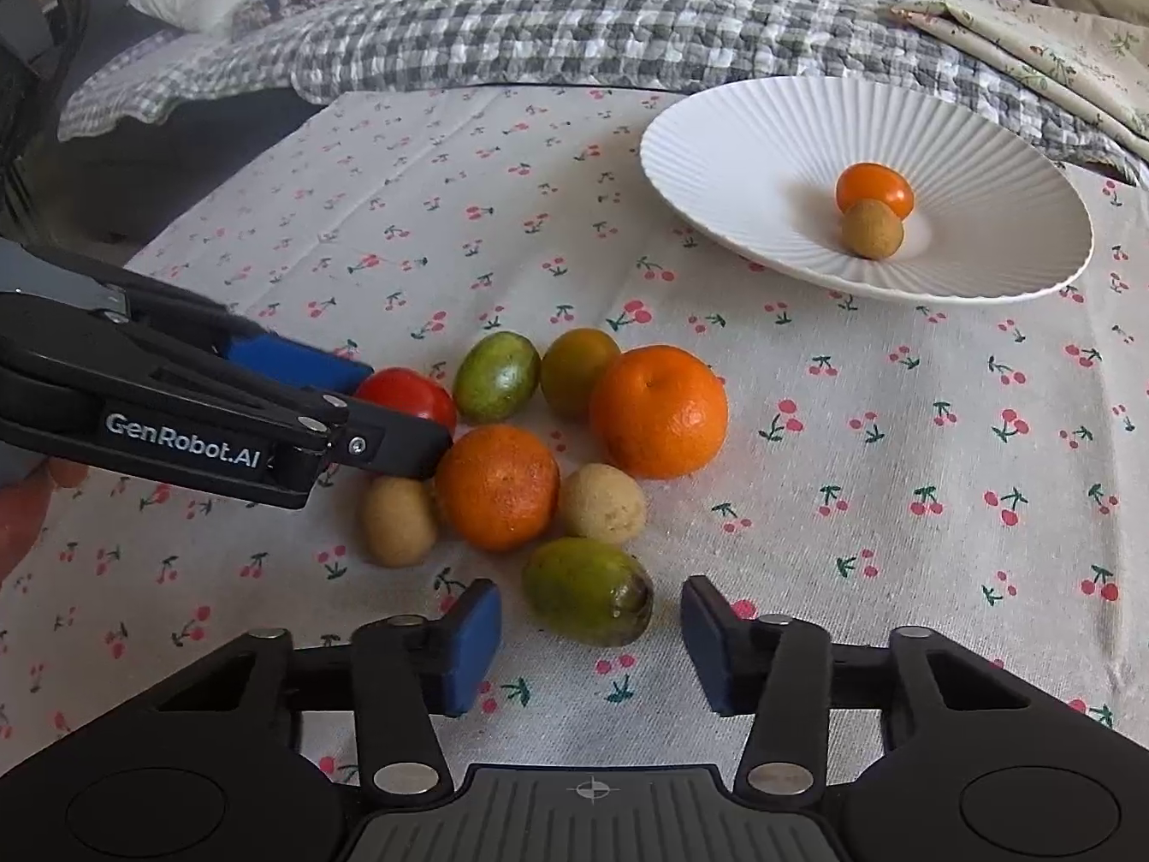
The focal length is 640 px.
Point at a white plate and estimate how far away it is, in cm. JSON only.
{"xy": [723, 130], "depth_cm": 29.8}
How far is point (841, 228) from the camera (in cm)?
25.3
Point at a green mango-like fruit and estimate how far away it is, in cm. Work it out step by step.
Location: (588, 590)
Opposite edges: (521, 571), (651, 610)
Span in the image = √((651 − 521)² + (610 − 571)²) = 136 px
Actual span ≈ 3.6 cm
Distance from the camera = focal length × actual span / span in the image = 640 × 3.6 / 136 = 16.9 cm
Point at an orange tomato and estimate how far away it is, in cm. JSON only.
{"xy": [874, 187], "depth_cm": 25.3}
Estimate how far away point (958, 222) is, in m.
0.257
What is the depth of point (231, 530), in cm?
20.7
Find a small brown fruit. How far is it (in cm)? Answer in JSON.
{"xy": [873, 230], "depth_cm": 24.1}
